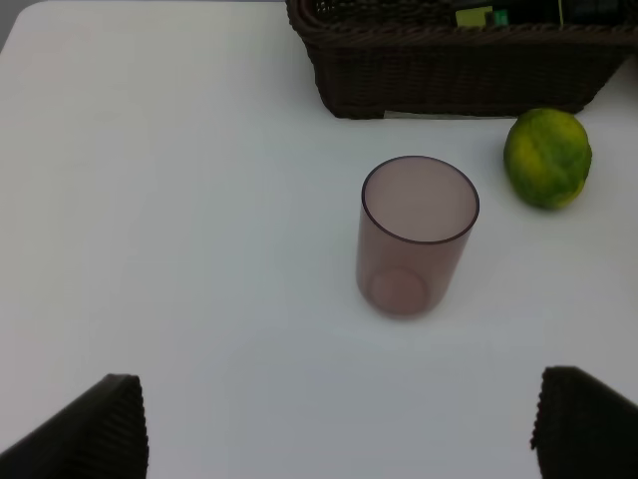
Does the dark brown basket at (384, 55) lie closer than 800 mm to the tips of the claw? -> yes
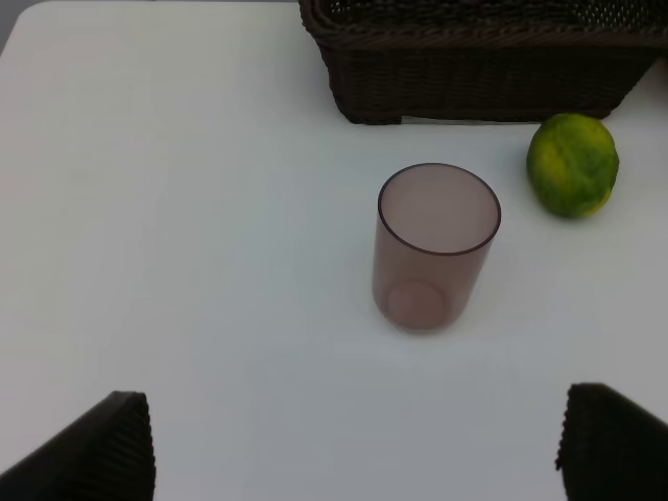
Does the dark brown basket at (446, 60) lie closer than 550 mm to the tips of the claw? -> yes
